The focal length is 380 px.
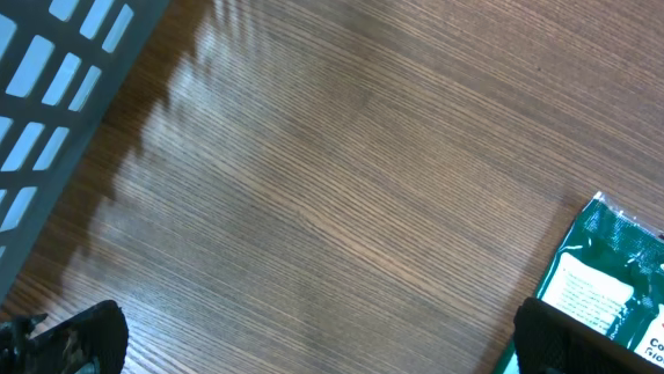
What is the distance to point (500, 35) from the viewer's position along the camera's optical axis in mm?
262

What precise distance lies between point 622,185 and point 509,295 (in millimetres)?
111

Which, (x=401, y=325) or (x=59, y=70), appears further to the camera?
(x=401, y=325)

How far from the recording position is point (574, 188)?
10.35 inches

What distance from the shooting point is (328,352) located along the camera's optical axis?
0.840 ft

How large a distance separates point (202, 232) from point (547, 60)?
0.266 metres

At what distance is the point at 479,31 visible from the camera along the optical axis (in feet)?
0.857

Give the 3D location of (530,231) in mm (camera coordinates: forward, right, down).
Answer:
(261, 137, 30)

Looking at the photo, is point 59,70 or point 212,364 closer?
point 59,70

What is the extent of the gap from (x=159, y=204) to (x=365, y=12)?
19.3 cm

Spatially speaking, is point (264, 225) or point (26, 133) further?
point (264, 225)

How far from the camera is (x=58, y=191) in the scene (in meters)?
0.245

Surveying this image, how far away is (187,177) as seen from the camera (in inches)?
9.96

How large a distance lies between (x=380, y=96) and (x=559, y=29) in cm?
13.4

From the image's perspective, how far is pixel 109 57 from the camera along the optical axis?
0.213m

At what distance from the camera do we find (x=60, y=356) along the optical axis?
0.070 meters

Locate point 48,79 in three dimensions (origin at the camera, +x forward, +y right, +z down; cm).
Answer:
(17.2, -13.4, -5.1)

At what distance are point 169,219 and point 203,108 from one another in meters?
0.079

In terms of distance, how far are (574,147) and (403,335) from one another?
0.175 metres

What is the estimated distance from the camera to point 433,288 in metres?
0.259

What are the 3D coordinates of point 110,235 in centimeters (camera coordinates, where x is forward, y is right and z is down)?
(25.1, -15.1, 3.3)
